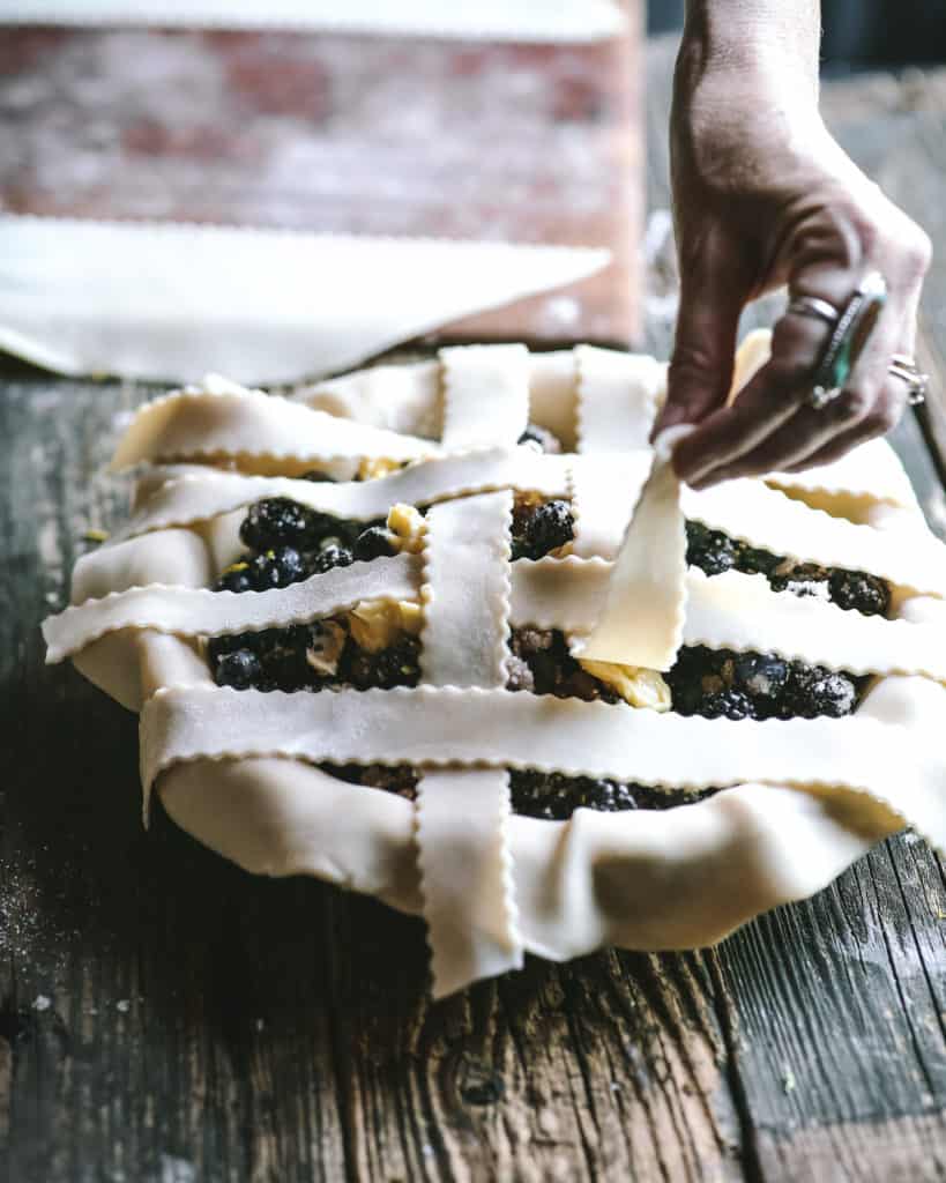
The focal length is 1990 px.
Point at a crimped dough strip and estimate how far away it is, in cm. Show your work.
Location: (466, 795)
Edge pixels: (466, 984), (499, 422)
Size in the image = sqrt((499 - 466)^2 + (984 - 422)^2) = 563 px
Actual size: about 20.0 cm
Depth = focal length * actual size / size in the image = 1990 * 20.0 / 563 = 70.7 cm
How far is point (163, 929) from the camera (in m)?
0.75
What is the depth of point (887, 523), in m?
0.80
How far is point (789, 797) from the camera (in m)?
0.70
